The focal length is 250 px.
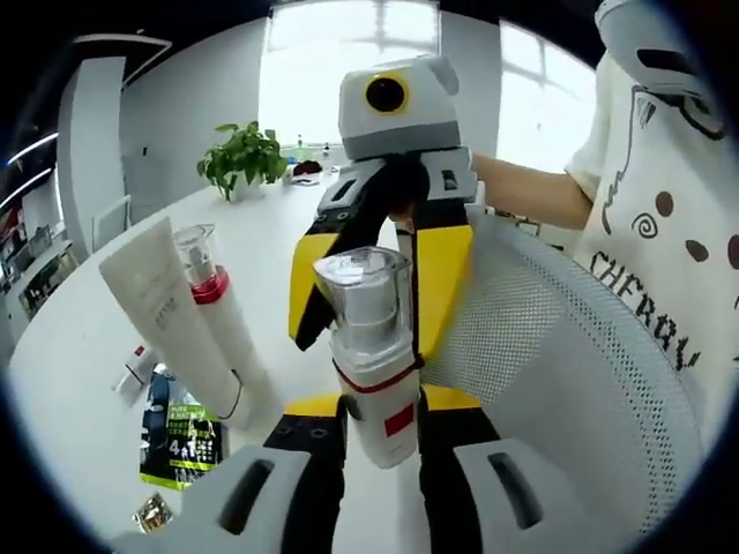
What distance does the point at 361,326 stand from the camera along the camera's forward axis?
74 millimetres

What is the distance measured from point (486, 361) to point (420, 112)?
0.743ft

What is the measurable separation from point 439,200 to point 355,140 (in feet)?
0.268

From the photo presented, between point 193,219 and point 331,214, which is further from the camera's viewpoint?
point 193,219

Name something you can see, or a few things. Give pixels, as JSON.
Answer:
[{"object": "mesh basket", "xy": [566, 346]}]

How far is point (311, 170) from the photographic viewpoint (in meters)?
1.372

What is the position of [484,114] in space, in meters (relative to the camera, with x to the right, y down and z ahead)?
(1.105, -1.629, 1.893)

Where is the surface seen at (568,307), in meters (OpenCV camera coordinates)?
(0.156, 0.025, 0.150)

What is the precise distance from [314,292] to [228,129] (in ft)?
3.600

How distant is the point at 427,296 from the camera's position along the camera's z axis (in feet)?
0.231

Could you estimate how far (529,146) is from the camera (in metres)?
2.003

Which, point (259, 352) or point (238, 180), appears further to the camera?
point (238, 180)

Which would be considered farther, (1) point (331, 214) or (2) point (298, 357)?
(2) point (298, 357)

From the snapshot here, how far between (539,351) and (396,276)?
18.6 centimetres

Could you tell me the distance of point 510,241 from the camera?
0.213m

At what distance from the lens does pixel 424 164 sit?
0.130 m

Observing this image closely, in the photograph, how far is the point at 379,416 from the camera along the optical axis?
8.7 cm

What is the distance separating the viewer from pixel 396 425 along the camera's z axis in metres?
0.090
